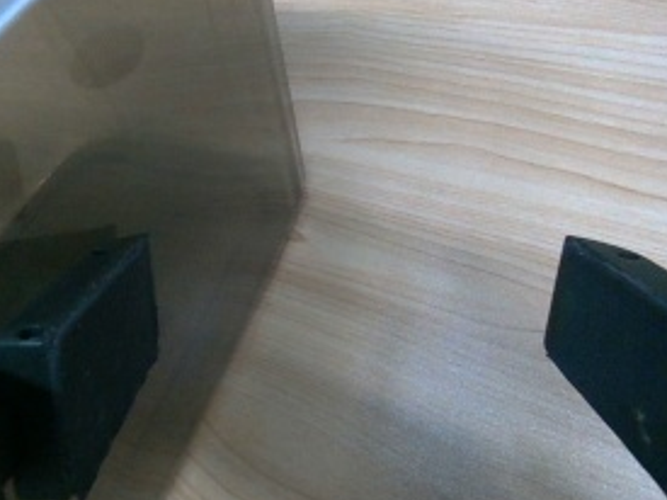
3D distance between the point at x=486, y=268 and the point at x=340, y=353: 52 millimeters.
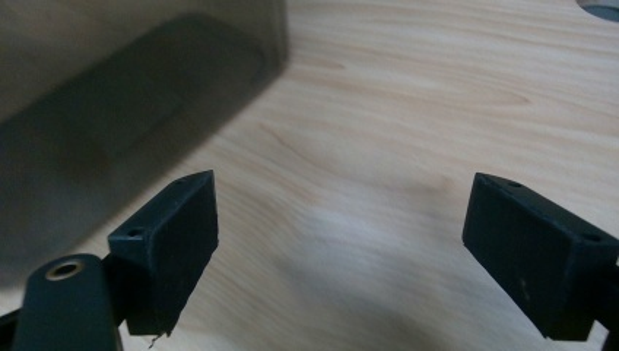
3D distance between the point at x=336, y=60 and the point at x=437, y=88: 62 millimeters.
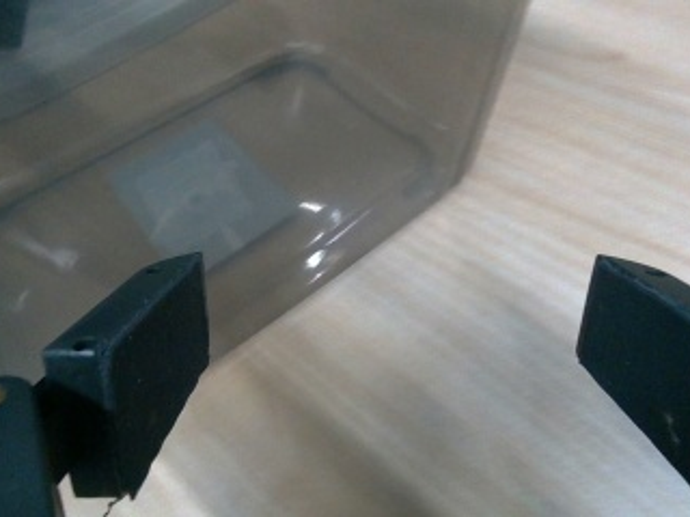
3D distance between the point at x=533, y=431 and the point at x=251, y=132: 160 millimeters.
